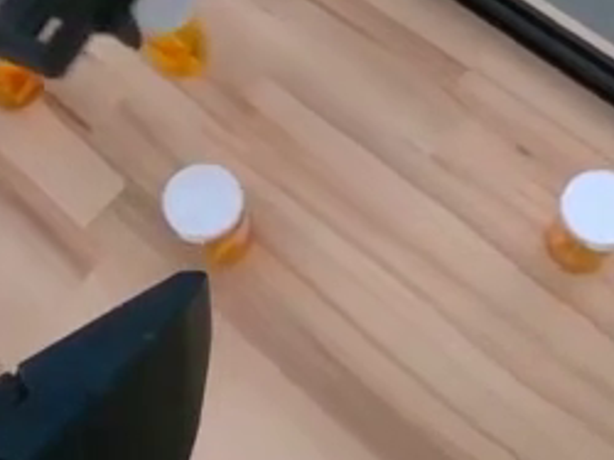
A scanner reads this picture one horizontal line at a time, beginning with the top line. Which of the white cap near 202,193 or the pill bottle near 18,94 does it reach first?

the pill bottle

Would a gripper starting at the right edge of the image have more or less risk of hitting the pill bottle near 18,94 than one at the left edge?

less

